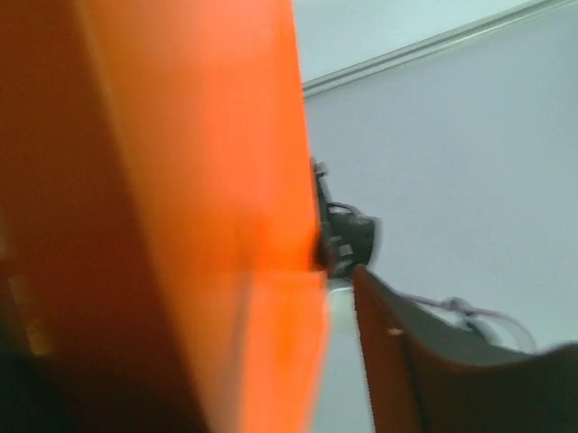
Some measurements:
Operator: Estimate how far from the lens the spot at pixel [430, 265] is. Measure in centimetres. Use a full sentence.
Robot: The spot at pixel [430, 265] lies at roughly 85.9 cm from the camera.
Operator: What distance separates the spot at pixel [473, 167] from the camera (centimetres)? Use a full sentence.
Robot: The z-distance from the camera to the spot at pixel [473, 167] is 86.3 cm.
Operator: Depth-wise, which is further back, the spot at pixel [381, 319] or the spot at pixel [346, 407]? Use a full sentence.
Robot: Depth comparison of the spot at pixel [381, 319] and the spot at pixel [346, 407]: the farther is the spot at pixel [346, 407].
Operator: In this picture, how far from the camera is the spot at pixel [496, 253] (centimetres)? Use a full sentence.
Robot: Relative to the camera, the spot at pixel [496, 253] sits at a depth of 84.0 cm.
Operator: How far is the spot at pixel [473, 167] located from the spot at pixel [381, 319] (centimetres)? Use a full sentence.
Robot: The real-world distance between the spot at pixel [473, 167] and the spot at pixel [381, 319] is approximately 86.6 cm.
Operator: Where along the depth axis is the spot at pixel [390, 263], counting from the camera (centimetres)? Use a full sentence.
Robot: The estimated depth of the spot at pixel [390, 263] from the camera is 87.1 cm.
Operator: What's the z-distance of the spot at pixel [533, 105] from the camera (centimetres)? Use a full sentence.
Robot: The camera is separated from the spot at pixel [533, 105] by 85.9 cm.
